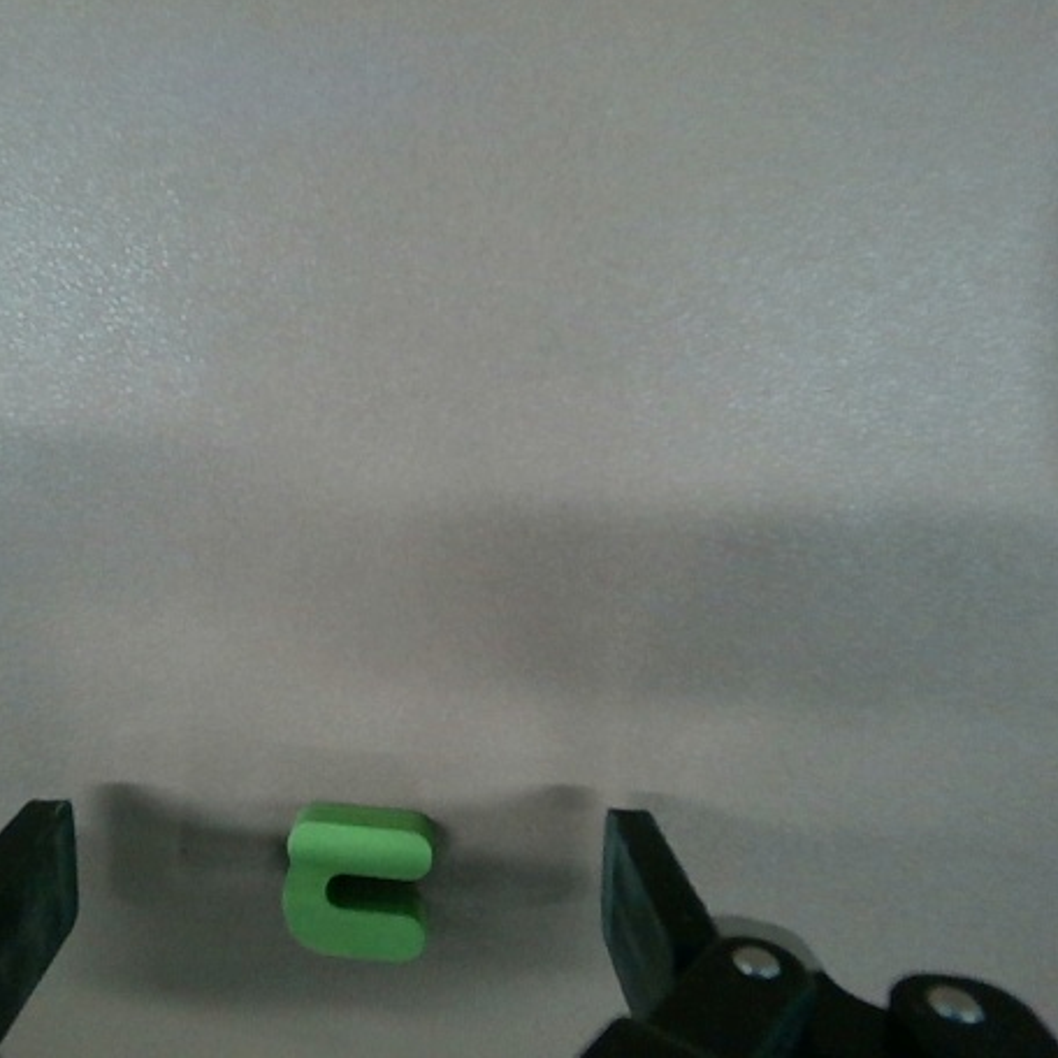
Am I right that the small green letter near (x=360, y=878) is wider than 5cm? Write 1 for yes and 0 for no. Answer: 0
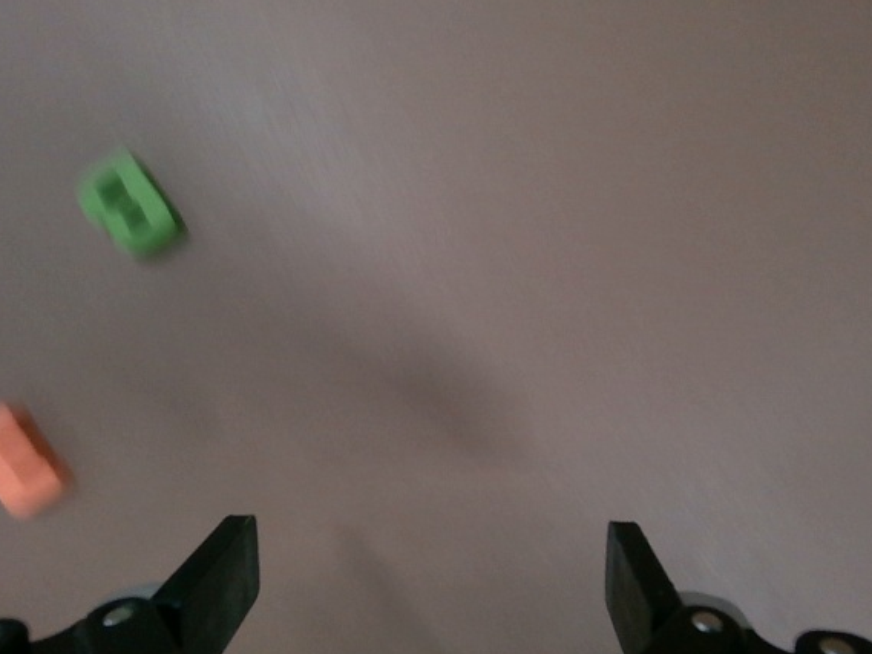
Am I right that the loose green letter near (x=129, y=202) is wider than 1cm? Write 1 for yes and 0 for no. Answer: 1
